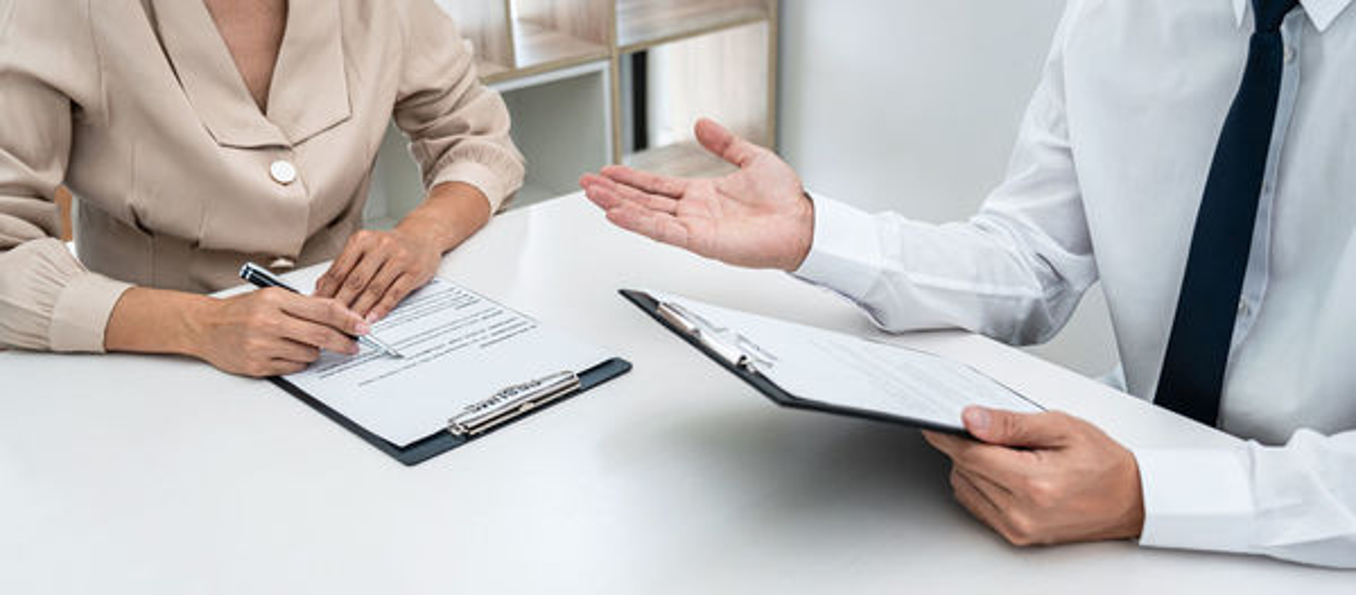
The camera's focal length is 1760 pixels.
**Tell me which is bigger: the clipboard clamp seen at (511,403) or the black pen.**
black pen

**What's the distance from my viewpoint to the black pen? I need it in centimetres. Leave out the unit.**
133

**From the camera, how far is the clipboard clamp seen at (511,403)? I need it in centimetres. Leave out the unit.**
118

